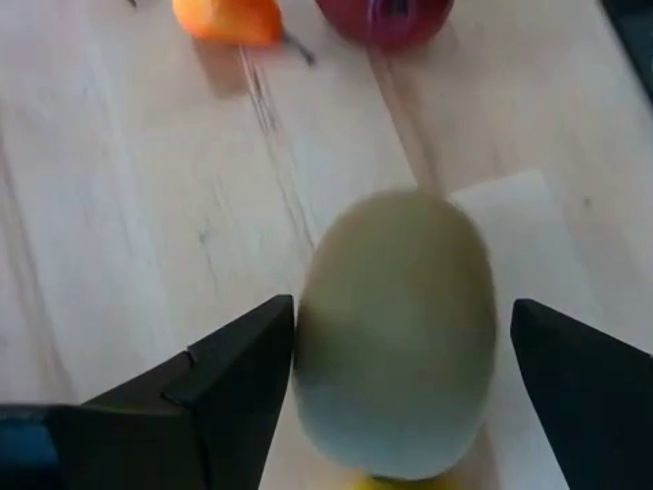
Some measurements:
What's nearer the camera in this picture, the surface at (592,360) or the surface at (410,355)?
The surface at (592,360).
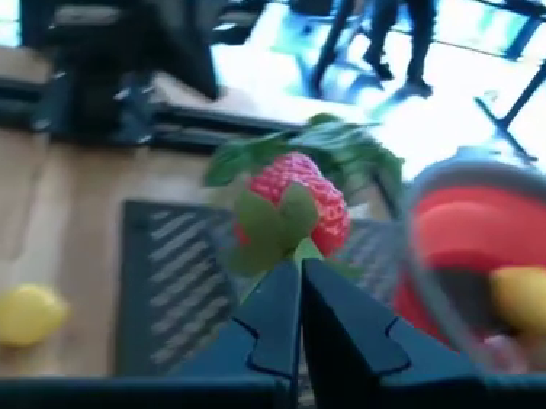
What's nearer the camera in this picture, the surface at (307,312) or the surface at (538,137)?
The surface at (307,312).
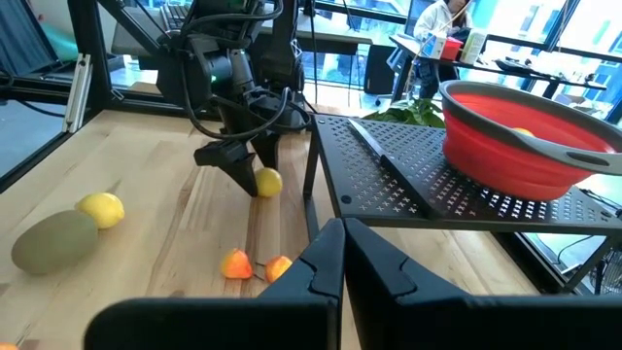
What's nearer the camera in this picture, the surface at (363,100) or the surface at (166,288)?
The surface at (166,288).
